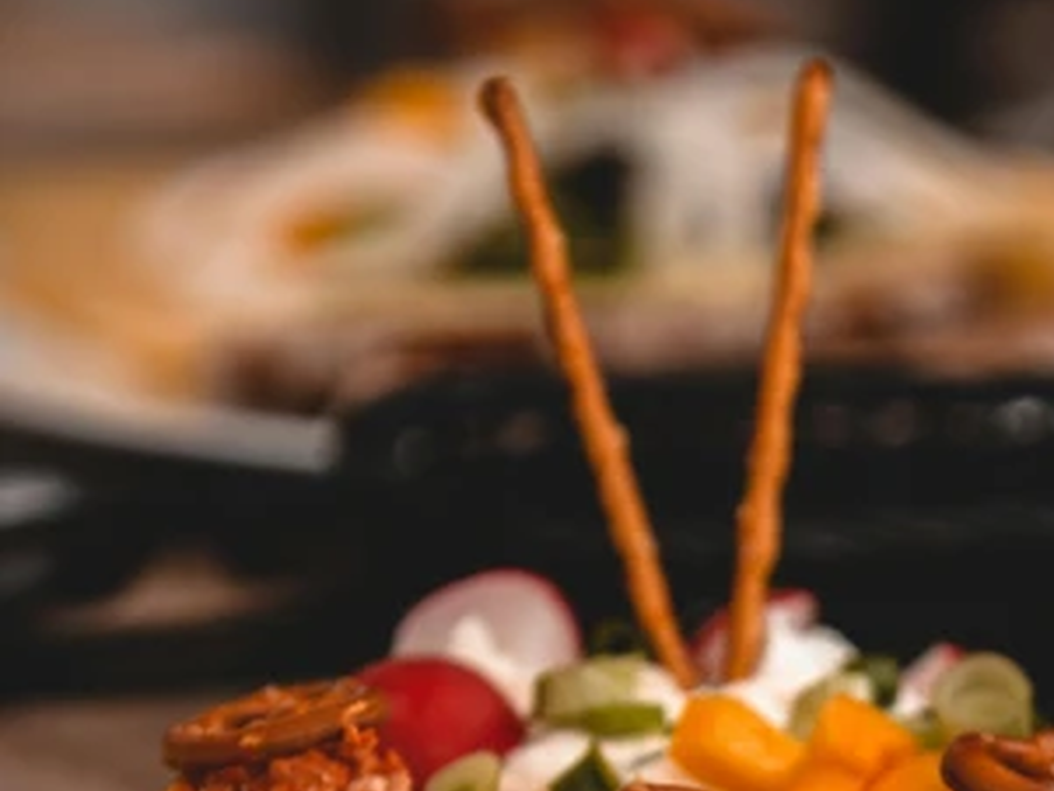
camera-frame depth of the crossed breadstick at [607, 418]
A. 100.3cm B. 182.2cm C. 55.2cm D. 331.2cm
C

